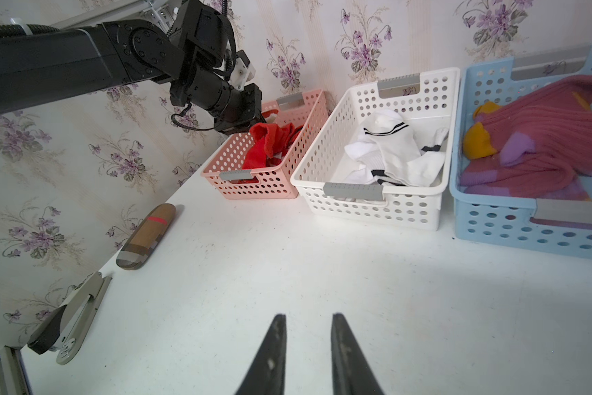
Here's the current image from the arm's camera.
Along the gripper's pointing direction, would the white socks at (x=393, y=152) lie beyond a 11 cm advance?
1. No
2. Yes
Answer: 2
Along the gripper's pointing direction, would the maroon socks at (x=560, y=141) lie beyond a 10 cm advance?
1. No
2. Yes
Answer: 2
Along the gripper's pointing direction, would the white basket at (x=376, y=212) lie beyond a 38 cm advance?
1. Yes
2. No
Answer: 2
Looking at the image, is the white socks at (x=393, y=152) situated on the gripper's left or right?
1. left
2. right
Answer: 2
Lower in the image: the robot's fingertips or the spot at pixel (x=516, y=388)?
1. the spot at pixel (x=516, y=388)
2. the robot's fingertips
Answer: 1
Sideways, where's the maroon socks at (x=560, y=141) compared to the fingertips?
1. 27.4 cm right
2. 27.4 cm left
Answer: 1
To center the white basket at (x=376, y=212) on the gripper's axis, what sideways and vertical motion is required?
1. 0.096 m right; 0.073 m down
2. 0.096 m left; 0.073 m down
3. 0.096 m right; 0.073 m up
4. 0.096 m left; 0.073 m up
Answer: 1
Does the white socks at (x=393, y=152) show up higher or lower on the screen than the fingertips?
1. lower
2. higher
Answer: 2
